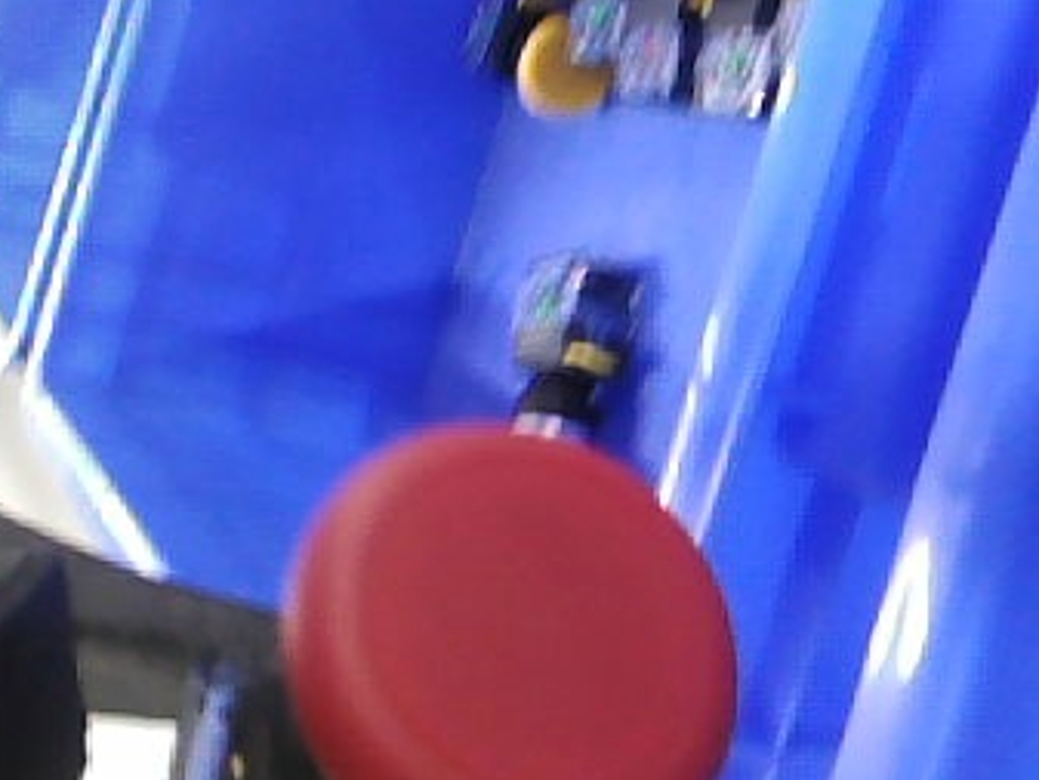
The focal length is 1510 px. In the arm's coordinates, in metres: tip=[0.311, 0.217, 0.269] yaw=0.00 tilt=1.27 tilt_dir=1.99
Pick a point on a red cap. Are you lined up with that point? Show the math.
Red cap: at (513, 655)
Spot straight below the gripper: (694, 681)
Gap right in the picture ≈ -0.009 m
Gap up in the picture ≈ 0.003 m
Picture right, in the arm's axes = (cos(yaw), sin(yaw)) = (cos(0.00), sin(0.00)) = (1.000, 0.000)
Picture up, in the arm's axes = (-sin(yaw), cos(yaw)) = (0.000, 1.000)
Move = gap right × picture right + gap up × picture up = -0.009 × (1.000, 0.000) + 0.003 × (0.000, 1.000) = (-0.009, 0.003) m
Target = tip + move = (0.311, 0.217) + (-0.009, 0.003) = (0.302, 0.220) m
Distance to move = √((-0.009)² + 0.003²) = 0.009 m
Lined up (within 0.02 m)? 0.009 < 0.02, so yes
